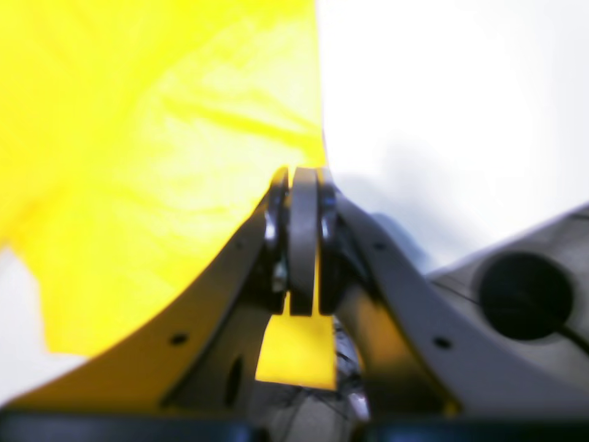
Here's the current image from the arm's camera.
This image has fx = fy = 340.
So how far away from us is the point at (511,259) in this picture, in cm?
75.8 cm
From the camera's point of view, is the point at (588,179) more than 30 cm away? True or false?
false
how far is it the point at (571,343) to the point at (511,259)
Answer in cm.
23.7 cm
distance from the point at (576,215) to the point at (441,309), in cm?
89.2 cm
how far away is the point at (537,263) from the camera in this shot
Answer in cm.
74.3 cm
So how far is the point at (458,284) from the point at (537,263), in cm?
17.7 cm
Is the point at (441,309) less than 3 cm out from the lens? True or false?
false
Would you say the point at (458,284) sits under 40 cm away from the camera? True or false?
false
